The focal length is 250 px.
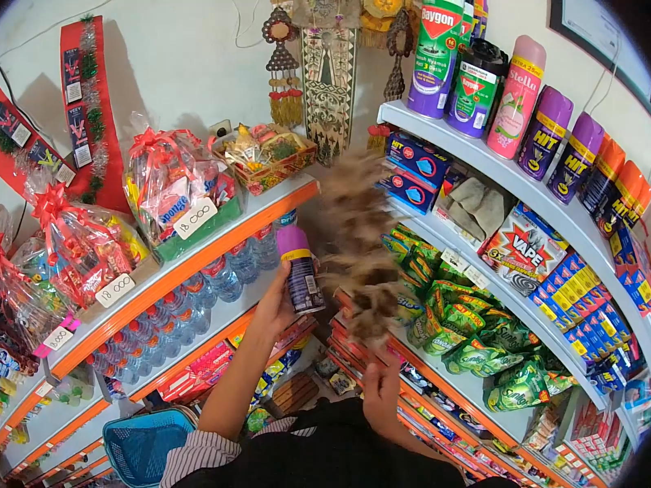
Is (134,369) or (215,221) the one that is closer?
(215,221)

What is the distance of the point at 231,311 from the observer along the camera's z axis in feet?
2.557

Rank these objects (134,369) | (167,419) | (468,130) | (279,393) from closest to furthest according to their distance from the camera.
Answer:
(468,130) < (134,369) < (167,419) < (279,393)

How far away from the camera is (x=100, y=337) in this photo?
0.350 metres

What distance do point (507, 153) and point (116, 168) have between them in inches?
30.76

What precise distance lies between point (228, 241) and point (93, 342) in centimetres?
41.5

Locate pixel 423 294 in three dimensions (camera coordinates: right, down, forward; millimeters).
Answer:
(268, 135, 633)

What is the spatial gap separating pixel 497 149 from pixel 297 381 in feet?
5.499

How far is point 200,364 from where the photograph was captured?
32.40 inches

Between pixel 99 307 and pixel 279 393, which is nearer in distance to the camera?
pixel 99 307

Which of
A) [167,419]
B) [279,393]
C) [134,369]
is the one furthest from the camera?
[279,393]

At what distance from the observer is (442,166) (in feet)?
1.378

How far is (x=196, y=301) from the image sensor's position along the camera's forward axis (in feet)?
2.370

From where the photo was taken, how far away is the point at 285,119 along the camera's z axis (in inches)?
26.64

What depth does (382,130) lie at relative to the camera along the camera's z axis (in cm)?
45.6

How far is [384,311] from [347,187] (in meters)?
0.164

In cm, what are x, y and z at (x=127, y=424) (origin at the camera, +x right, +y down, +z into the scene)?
(-75.0, 70.4, 53.6)

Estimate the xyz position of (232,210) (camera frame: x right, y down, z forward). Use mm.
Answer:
(-201, -74, 516)

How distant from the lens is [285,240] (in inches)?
16.80

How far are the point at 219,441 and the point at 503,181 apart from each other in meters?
0.566

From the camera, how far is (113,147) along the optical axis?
0.392 meters

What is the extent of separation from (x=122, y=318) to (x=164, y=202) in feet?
0.916

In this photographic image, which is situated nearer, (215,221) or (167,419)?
(215,221)
